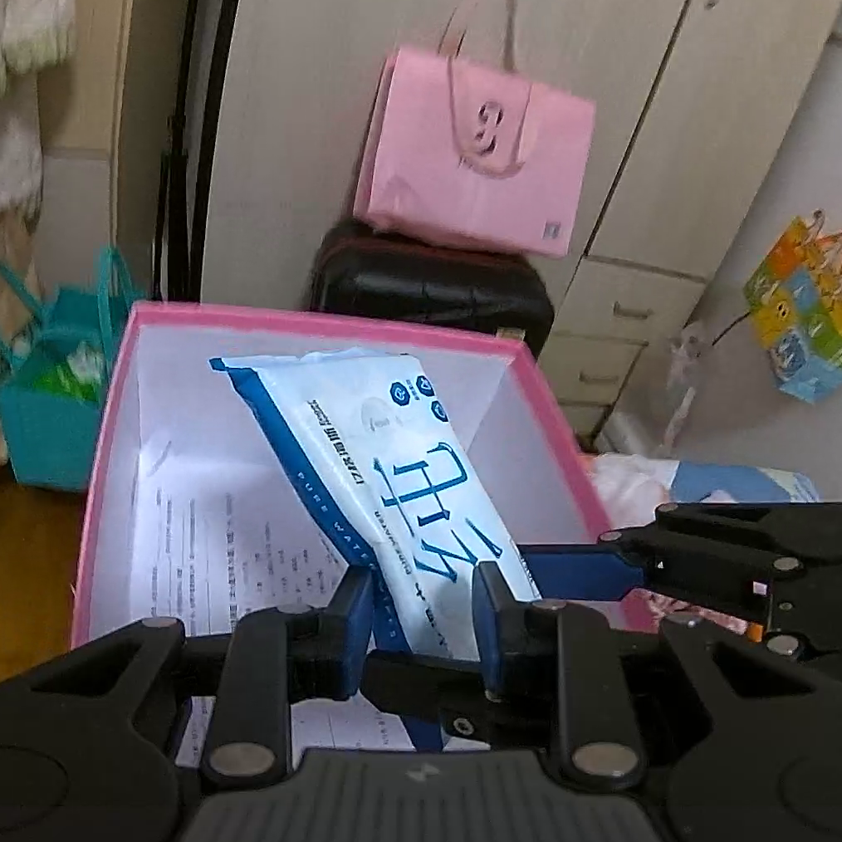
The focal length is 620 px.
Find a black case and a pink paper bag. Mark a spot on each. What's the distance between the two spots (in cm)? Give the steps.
Black case: at (381, 276), depth ≈ 84.7 cm
Pink paper bag: at (474, 157), depth ≈ 82.2 cm
Difference across the image ≈ 22.0 cm
Depth difference = 84.7 − 82.2 = 2.5 cm
Distance = √(difference across the image² + depth difference²) = √(22.0² + 2.5²) = 22.1 cm
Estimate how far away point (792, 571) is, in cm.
13.9
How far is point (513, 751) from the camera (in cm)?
6.0
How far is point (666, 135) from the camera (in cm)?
95.9
